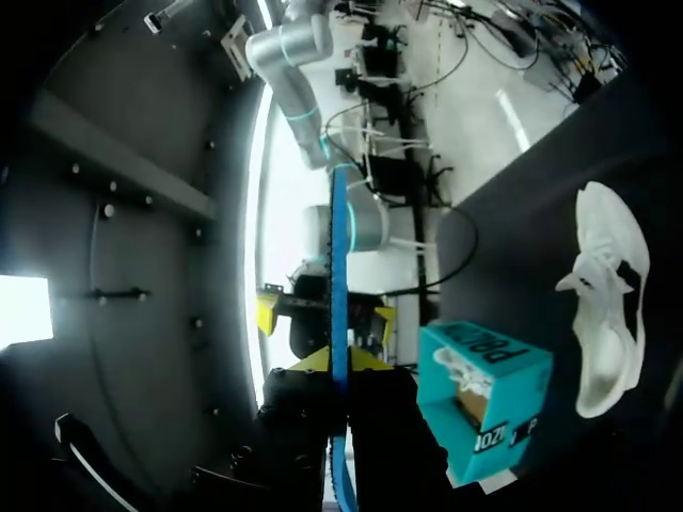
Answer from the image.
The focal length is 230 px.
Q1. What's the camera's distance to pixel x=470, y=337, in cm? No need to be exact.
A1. Roughly 46 cm

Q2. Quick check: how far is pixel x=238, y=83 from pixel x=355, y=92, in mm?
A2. Roughly 2528 mm

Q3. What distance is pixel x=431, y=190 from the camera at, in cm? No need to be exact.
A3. Roughly 236 cm

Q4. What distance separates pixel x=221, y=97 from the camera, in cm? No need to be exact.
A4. Roughly 274 cm

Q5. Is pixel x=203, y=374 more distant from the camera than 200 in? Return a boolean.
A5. False

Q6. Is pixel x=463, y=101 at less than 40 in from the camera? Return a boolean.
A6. False

